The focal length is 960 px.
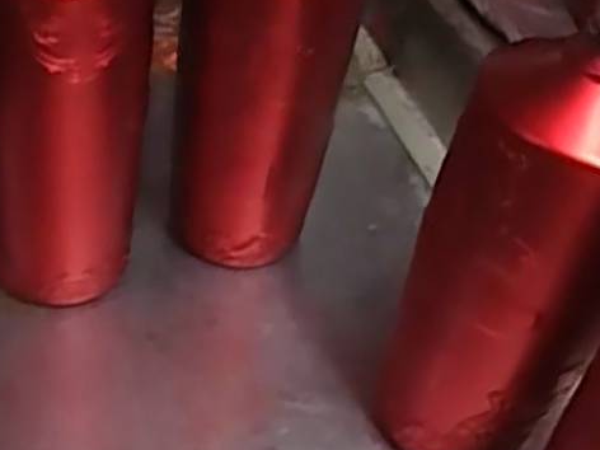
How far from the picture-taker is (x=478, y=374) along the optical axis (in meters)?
0.41

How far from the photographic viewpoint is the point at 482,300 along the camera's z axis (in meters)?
0.39

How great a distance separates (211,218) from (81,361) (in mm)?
109

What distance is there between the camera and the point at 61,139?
1.454 ft

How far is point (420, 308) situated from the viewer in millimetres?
426

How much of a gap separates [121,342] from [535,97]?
237 millimetres

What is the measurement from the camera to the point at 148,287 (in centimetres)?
51.8

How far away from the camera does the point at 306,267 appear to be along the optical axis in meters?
0.54

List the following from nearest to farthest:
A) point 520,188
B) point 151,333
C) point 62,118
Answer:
point 520,188 < point 62,118 < point 151,333

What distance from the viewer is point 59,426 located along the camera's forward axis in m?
0.43

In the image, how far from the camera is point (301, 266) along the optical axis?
1.783 feet

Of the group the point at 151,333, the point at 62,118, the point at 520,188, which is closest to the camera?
the point at 520,188

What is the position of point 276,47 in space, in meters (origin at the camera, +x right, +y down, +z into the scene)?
(-0.011, -0.082, 0.452)

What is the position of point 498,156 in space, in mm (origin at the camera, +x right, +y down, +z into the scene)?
(70, -24, 355)

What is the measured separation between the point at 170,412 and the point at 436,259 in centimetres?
14.2

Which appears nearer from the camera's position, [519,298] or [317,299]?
[519,298]

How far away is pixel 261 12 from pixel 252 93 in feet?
0.15

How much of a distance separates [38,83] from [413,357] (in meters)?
0.20

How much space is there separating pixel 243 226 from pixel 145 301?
66 millimetres

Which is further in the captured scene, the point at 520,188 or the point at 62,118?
the point at 62,118

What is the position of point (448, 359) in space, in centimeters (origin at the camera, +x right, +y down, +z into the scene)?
(6.2, 5.7, 41.6)

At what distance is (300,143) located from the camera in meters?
0.50

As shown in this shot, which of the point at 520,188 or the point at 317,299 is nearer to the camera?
the point at 520,188
